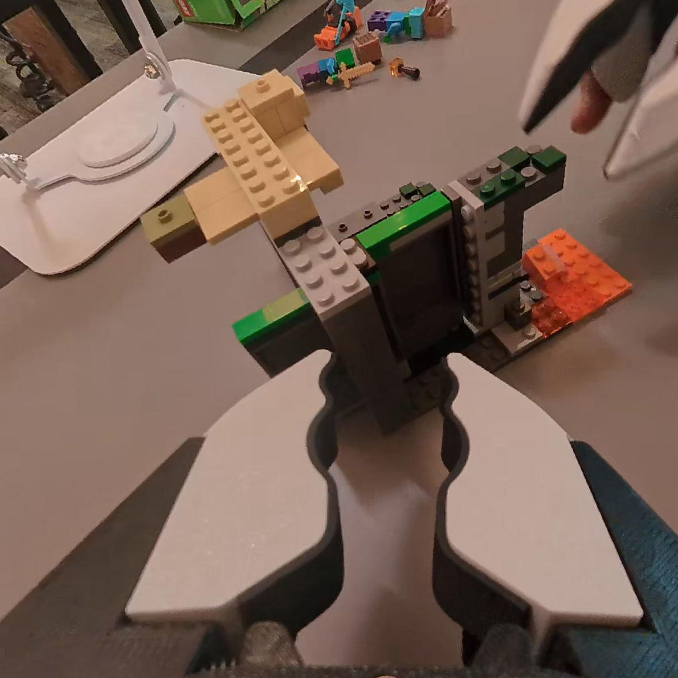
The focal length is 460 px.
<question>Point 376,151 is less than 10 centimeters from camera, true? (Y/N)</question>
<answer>N.</answer>
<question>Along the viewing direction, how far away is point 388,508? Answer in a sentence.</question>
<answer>Point 388,508 has a depth from the camera of 17.2 centimeters.</answer>
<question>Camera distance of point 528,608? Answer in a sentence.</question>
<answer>The distance between the lens and point 528,608 is 5.6 centimeters.</answer>
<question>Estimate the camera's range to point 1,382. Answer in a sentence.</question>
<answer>The camera sees point 1,382 at a depth of 28.2 centimeters.</answer>
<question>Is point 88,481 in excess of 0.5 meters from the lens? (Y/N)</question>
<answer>N.</answer>
